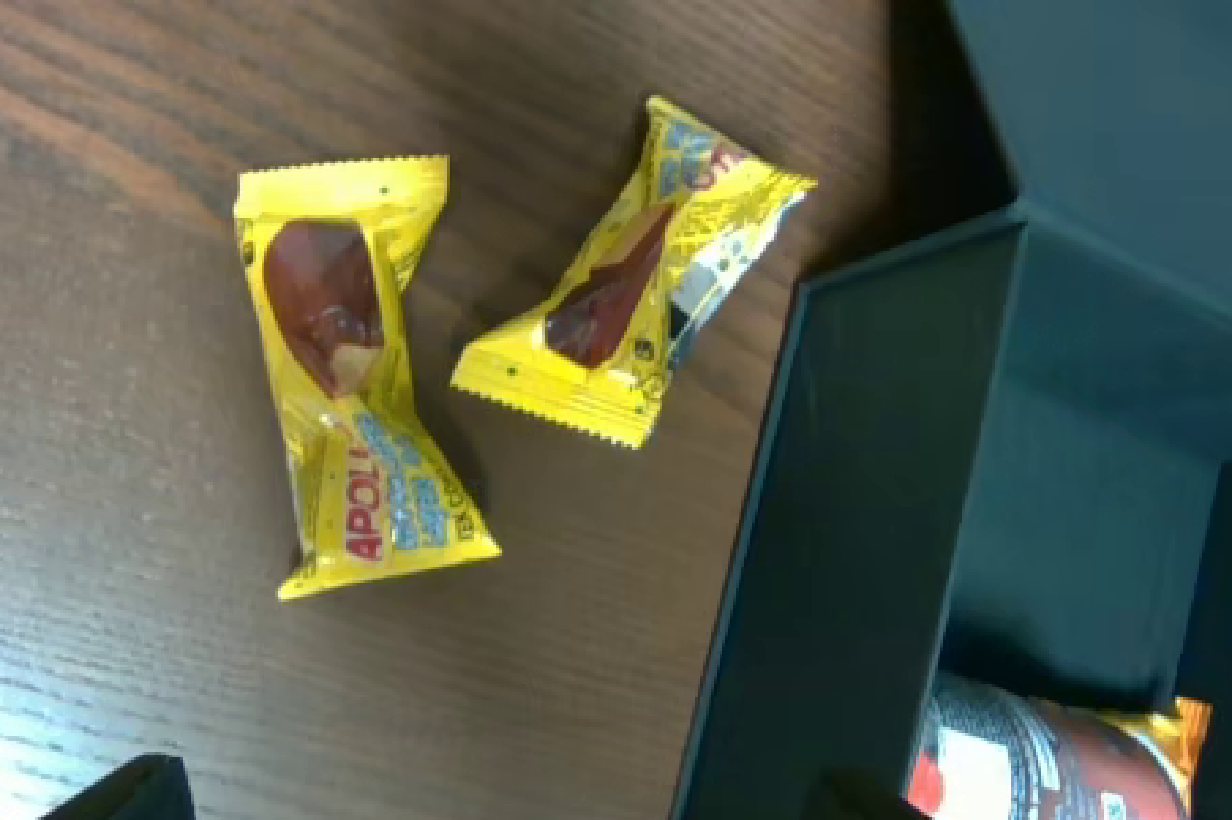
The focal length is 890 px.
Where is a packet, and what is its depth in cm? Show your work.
Pixel: (333, 219)
Edge pixels: (341, 164), (388, 576)
Size in the image = √((388 - 341)² + (576 - 164)²) = 415 px
True size ≈ 10.1 cm
Distance = focal length · true size / size in the image = 890 · 10.1 / 415 = 21.7 cm
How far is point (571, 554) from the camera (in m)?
0.256
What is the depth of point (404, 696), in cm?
24.0
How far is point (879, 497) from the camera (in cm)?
22.4
